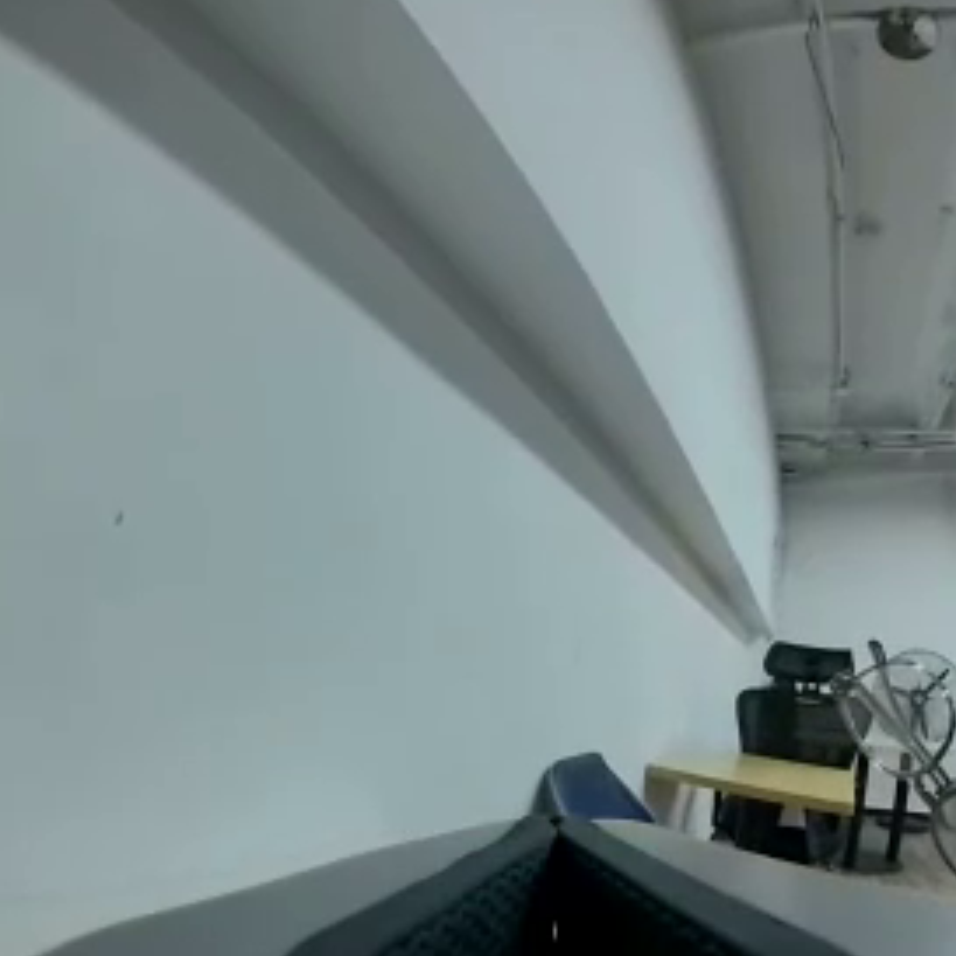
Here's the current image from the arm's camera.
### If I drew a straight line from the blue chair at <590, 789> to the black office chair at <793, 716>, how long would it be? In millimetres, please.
1277

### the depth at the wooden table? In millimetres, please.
1583

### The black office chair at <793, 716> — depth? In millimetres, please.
1941

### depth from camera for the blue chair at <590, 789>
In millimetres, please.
1036

